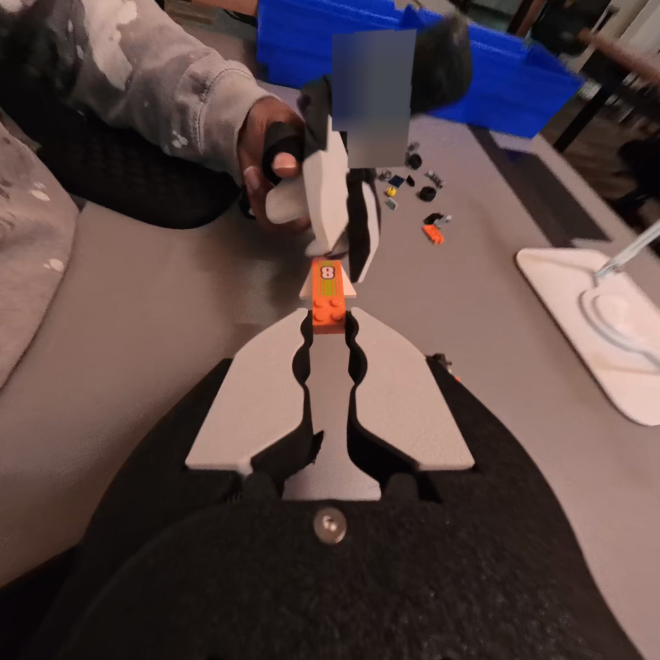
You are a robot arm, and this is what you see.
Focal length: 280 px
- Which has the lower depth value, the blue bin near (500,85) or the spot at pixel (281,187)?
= spot at pixel (281,187)
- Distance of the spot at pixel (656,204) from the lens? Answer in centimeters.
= 213.7
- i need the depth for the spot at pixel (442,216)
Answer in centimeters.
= 35.9
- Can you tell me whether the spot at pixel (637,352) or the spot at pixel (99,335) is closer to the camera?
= spot at pixel (99,335)
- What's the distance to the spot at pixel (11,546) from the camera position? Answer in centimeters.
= 14.1
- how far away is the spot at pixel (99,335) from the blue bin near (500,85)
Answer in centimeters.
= 71.4
